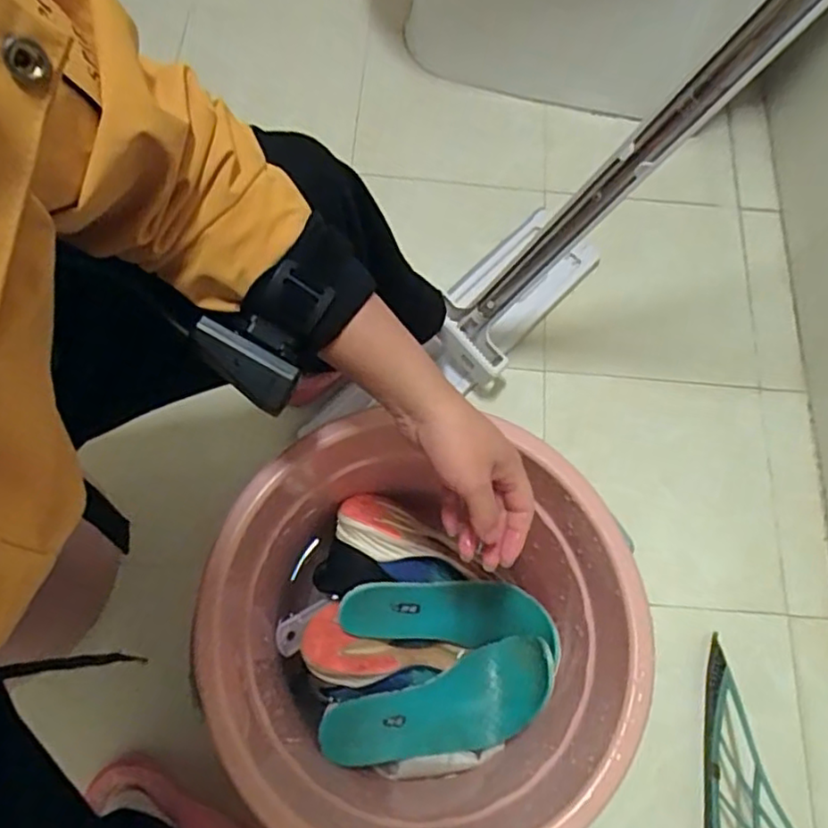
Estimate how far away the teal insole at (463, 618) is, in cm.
61.0
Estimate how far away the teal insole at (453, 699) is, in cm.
59.4
